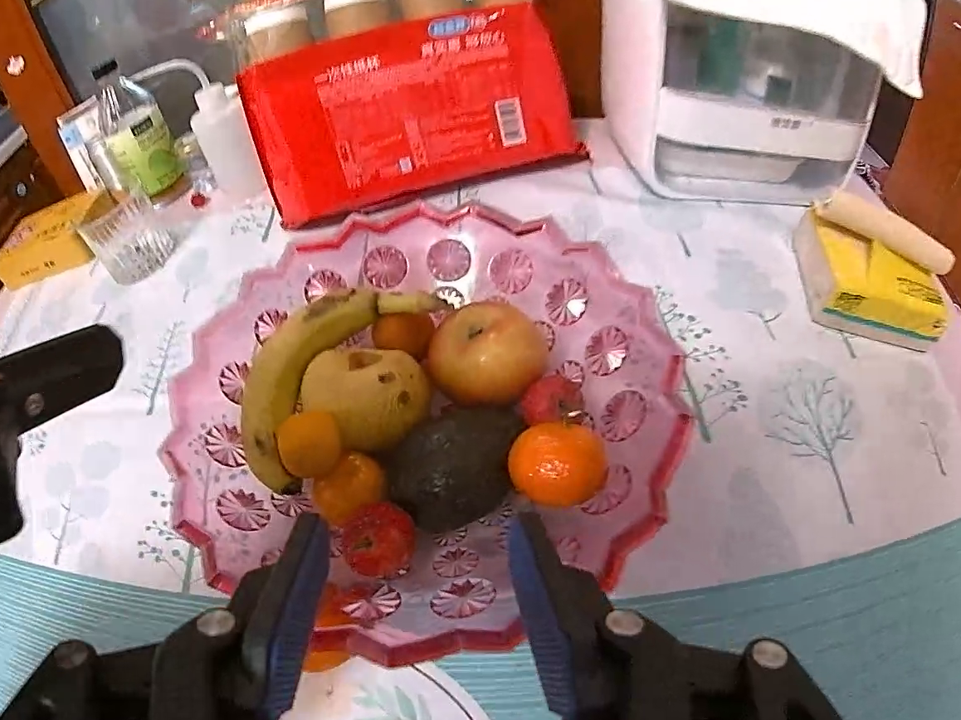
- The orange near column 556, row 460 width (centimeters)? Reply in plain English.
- I'd estimate 4.5 centimeters.
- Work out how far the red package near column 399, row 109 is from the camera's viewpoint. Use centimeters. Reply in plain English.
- Maybe 37.1 centimeters.
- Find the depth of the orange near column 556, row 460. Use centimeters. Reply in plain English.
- Its depth is about 21.7 centimeters.
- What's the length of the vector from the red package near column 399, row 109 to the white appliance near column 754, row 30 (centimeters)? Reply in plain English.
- Estimated: 30.5 centimeters.
